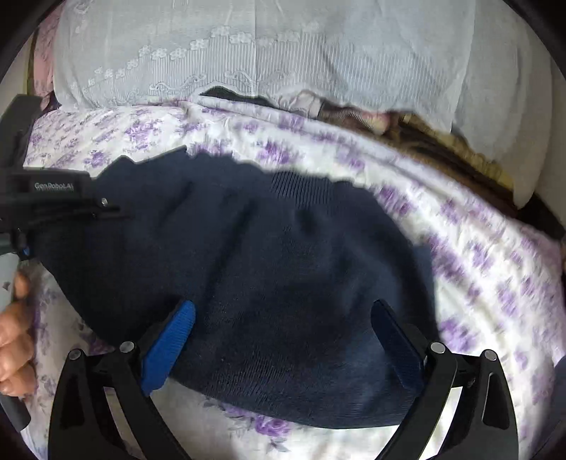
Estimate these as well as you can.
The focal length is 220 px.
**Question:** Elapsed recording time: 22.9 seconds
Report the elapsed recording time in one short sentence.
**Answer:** The elapsed recording time is 22.9 seconds.

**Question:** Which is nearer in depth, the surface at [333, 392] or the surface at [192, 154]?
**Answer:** The surface at [333, 392].

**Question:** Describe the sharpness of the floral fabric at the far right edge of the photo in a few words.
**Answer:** Soft and slightly blurry

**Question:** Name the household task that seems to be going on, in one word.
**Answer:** Folding

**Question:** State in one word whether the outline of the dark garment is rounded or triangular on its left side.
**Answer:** Rounded

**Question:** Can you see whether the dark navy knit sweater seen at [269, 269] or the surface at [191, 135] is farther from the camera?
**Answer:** The surface at [191, 135].

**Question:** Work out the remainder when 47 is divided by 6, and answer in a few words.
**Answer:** The remainder is 5

